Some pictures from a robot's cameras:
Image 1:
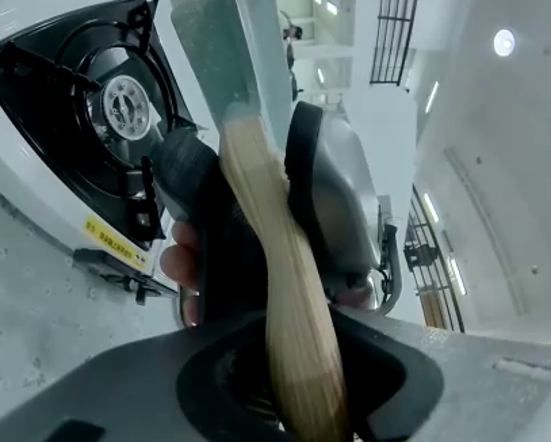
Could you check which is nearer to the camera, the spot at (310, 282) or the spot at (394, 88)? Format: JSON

{"value": "spot at (310, 282)"}

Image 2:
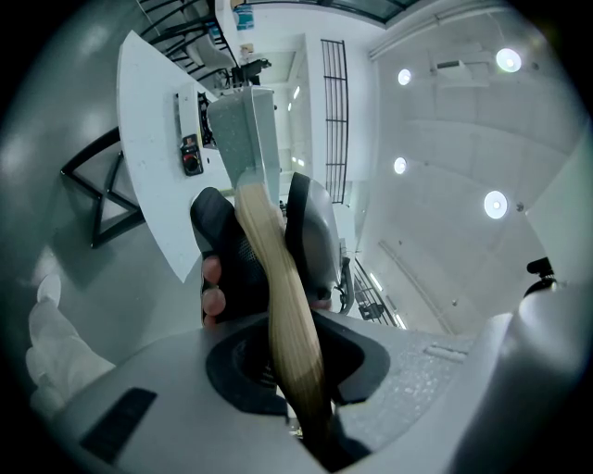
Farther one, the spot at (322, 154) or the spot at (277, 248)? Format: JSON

{"value": "spot at (322, 154)"}

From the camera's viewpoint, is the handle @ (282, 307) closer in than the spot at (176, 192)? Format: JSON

{"value": true}

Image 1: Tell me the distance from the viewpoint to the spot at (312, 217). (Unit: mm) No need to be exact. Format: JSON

{"value_mm": 87}

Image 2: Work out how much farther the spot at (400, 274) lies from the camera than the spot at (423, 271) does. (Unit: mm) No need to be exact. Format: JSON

{"value_mm": 941}

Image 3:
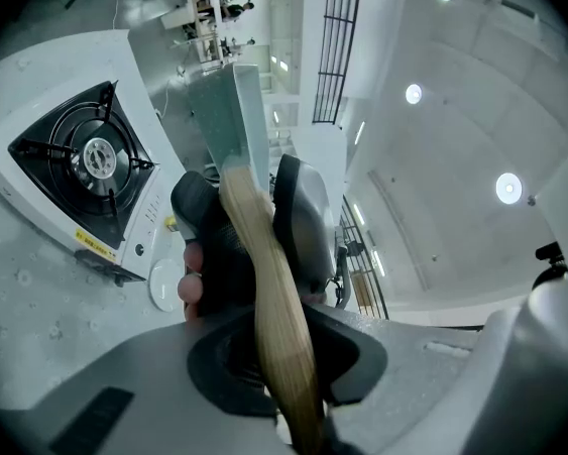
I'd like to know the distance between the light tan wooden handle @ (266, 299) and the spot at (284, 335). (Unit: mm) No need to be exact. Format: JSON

{"value_mm": 21}

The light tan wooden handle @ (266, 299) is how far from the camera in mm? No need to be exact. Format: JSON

{"value_mm": 77}

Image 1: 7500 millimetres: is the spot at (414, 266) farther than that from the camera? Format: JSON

{"value": false}

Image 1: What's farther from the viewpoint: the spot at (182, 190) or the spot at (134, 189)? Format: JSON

{"value": "spot at (134, 189)"}

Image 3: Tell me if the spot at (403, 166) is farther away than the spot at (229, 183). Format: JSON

{"value": true}

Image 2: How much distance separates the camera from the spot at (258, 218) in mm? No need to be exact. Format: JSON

{"value_mm": 95}

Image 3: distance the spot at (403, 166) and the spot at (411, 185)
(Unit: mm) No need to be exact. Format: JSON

{"value_mm": 630}

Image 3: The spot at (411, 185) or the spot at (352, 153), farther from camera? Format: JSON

{"value": "spot at (352, 153)"}

